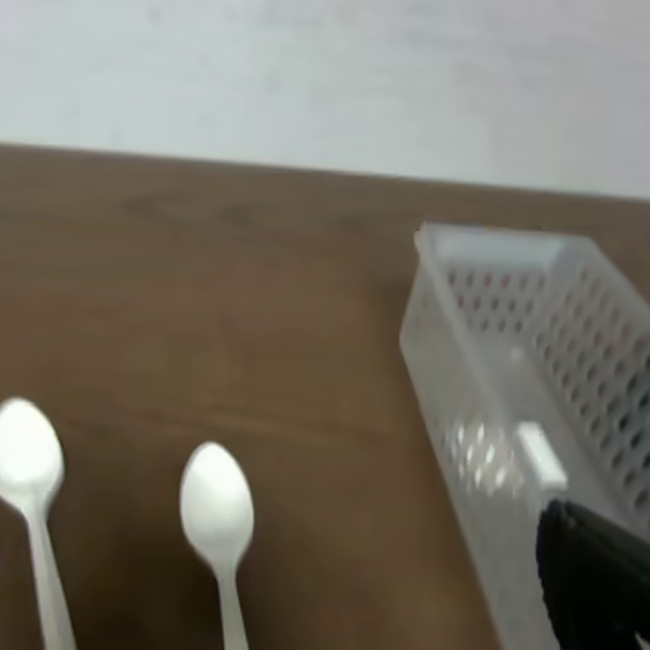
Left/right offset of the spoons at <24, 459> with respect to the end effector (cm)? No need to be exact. 12 cm left
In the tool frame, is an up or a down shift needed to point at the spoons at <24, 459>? down
